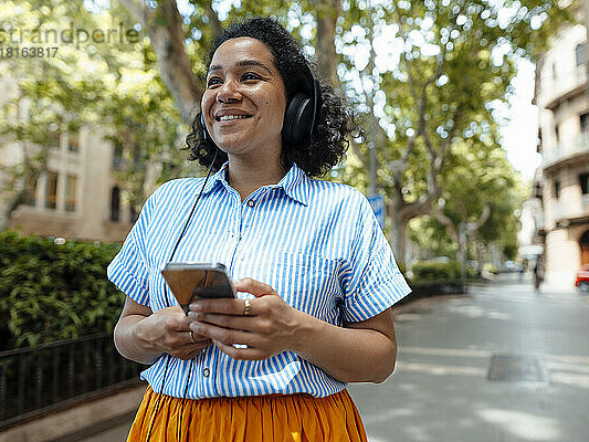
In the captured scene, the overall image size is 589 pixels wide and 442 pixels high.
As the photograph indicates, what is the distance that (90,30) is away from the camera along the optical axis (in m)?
14.2

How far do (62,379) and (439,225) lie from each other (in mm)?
34472

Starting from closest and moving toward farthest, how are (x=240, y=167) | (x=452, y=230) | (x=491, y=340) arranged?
(x=240, y=167) → (x=491, y=340) → (x=452, y=230)

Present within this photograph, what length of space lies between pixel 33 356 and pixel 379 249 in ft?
14.2

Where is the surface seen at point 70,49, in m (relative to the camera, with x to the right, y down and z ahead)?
(-6.51, -4.99, 16.20)

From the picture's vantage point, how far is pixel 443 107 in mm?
15376

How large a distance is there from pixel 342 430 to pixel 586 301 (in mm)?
22839

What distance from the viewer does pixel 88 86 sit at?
1603 cm

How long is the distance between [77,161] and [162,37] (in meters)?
24.7

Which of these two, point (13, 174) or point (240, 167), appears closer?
point (240, 167)

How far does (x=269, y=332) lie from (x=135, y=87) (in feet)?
51.6

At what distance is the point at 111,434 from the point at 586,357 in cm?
752

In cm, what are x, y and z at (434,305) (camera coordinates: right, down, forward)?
(500, 301, 1953)

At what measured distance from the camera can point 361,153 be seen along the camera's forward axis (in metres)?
15.9

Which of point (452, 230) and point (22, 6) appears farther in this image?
point (452, 230)

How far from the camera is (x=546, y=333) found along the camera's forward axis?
1199cm

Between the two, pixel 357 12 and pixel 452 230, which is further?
pixel 452 230

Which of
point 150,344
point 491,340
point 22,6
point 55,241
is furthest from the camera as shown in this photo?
point 22,6

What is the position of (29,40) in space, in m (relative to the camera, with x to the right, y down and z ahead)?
(-6.07, -4.14, 12.79)

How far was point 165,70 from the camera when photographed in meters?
6.74

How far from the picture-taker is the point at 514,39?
41.8ft

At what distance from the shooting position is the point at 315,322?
1254 mm

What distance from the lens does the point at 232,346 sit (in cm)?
116
